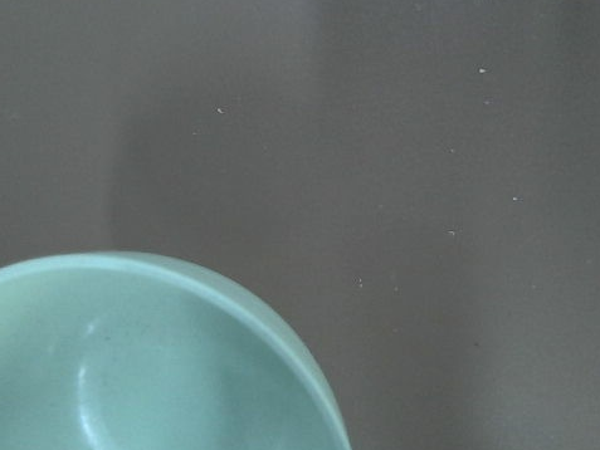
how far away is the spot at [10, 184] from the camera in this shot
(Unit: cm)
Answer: 33.8cm
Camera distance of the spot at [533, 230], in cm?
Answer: 28.2cm
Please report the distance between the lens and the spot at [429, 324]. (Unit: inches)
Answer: 11.6in
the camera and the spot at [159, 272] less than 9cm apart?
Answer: No
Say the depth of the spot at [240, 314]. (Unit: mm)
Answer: 214mm
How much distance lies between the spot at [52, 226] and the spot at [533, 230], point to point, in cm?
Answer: 26.0cm
